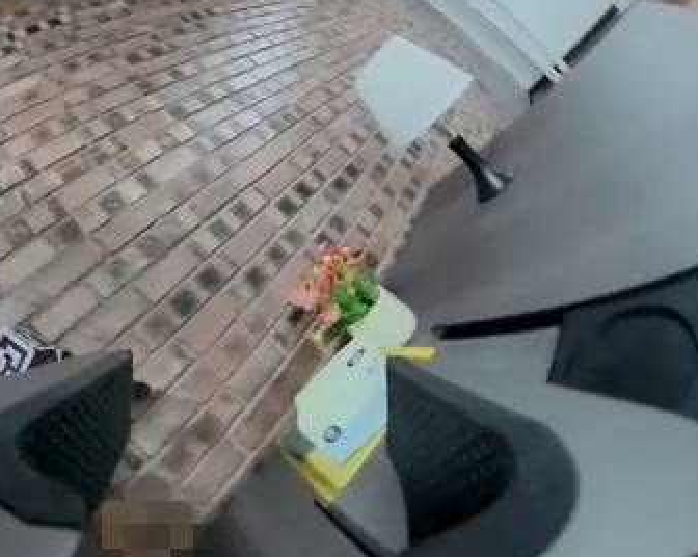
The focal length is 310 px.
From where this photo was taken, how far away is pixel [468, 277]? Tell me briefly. Looks like 0.524 m.
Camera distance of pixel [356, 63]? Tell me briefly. 1.178 m, roughly.
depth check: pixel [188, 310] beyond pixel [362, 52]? no
